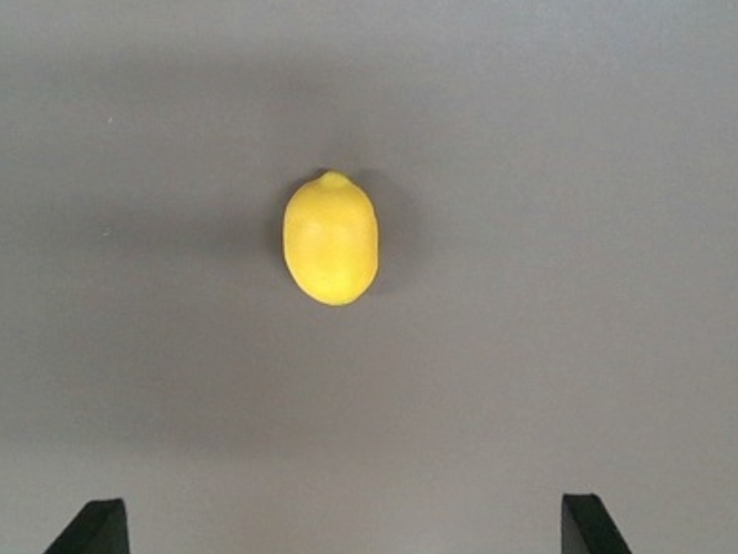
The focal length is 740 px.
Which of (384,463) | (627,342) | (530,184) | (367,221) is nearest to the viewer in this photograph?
(367,221)

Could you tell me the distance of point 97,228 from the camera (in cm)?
53.3

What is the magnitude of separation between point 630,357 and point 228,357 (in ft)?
1.000

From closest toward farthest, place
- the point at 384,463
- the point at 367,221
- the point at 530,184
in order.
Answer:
the point at 367,221, the point at 530,184, the point at 384,463

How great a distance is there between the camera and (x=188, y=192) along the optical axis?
0.521 meters

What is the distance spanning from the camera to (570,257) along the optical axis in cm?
52.5

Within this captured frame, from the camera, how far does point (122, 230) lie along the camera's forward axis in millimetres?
533

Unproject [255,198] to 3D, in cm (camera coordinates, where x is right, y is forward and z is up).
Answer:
(-8.0, 52.0, 5.6)

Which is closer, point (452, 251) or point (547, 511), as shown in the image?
point (452, 251)

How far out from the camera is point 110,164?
0.515 m

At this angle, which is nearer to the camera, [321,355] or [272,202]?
[272,202]

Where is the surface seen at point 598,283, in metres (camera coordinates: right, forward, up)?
(0.168, 0.531, -0.005)

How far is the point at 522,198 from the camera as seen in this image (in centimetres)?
51.1

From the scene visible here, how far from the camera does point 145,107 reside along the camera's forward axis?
500mm

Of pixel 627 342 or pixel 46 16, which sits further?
pixel 627 342

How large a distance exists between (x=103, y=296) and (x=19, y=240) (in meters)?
0.071

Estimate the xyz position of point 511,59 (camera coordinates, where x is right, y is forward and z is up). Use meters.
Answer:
(0.094, 0.478, 0.144)

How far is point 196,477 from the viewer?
0.607 meters

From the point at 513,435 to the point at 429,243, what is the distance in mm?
173

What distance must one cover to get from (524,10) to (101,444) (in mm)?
459

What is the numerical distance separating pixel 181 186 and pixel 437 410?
0.256m

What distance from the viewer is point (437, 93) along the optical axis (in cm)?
48.8

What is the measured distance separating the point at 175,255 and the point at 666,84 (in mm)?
363
